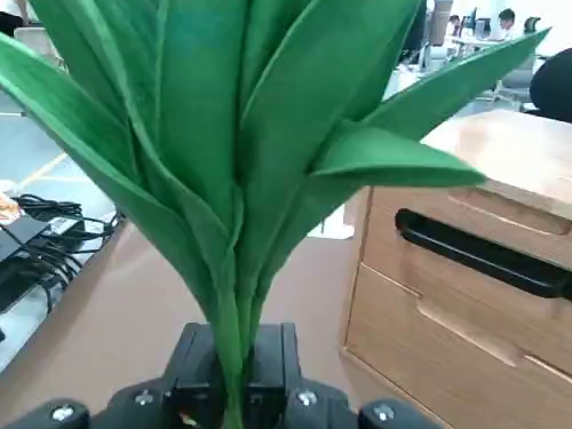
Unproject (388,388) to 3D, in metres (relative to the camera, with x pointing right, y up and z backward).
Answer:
(0.140, -0.238, -0.612)

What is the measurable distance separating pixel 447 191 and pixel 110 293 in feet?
1.85

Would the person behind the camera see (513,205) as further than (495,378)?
No

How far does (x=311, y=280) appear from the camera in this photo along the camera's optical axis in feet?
2.71

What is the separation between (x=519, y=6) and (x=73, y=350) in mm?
7023

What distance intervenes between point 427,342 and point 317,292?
10.91 inches

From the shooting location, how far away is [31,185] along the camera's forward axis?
281.8cm

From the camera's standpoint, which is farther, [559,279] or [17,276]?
[17,276]

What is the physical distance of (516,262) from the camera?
42.4cm

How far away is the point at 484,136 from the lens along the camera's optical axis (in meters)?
0.58

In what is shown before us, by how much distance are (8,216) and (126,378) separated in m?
0.44

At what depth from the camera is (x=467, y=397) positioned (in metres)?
0.52

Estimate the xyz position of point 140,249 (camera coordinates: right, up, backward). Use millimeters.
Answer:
(-287, -70, -861)

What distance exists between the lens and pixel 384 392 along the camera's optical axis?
23.85 inches

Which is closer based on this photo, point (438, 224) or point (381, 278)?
point (438, 224)

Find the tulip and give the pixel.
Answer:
[230, 122]

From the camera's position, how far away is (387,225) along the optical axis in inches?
21.47

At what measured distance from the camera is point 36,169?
10.118 ft
